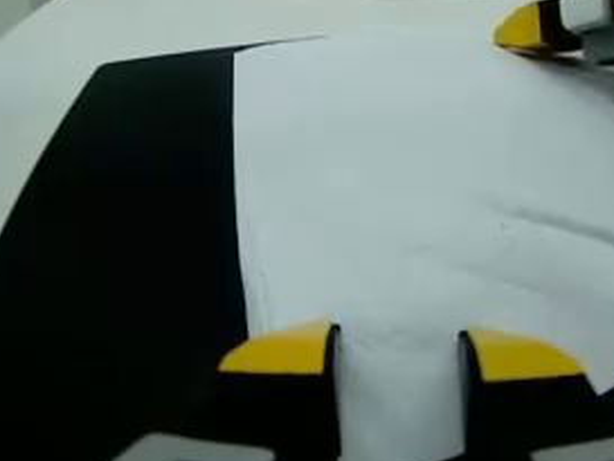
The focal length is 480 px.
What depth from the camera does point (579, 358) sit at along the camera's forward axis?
111 mm

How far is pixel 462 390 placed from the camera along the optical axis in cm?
11.1

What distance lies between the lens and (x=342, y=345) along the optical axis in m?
0.129

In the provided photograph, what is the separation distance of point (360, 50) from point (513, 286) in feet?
0.700

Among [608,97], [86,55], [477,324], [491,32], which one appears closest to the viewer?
[477,324]

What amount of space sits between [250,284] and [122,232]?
0.061 metres

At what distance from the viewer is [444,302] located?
0.135 metres

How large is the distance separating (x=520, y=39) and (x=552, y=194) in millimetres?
143

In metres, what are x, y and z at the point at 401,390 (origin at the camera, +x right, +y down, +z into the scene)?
(0.022, 0.042, 0.116)

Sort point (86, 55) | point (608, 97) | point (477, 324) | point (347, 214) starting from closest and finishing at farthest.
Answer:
point (477, 324) → point (347, 214) → point (608, 97) → point (86, 55)

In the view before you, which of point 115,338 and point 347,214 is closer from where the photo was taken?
point 115,338

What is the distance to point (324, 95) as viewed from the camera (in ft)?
0.816

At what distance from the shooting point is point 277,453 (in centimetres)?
7.8

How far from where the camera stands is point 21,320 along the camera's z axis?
14.2 centimetres

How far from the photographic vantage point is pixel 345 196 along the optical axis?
0.588 feet

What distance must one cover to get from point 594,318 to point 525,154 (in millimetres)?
89

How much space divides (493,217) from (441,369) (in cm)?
6.5

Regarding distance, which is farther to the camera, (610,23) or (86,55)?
(86,55)

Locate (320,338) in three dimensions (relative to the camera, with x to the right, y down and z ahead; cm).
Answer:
(0.2, 2.6, 11.3)

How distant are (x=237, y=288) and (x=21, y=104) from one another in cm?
24.0

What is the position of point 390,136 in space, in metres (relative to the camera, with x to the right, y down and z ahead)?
(0.038, -0.043, 0.209)

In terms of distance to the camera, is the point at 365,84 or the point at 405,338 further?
the point at 365,84

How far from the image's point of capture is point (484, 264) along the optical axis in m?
0.143
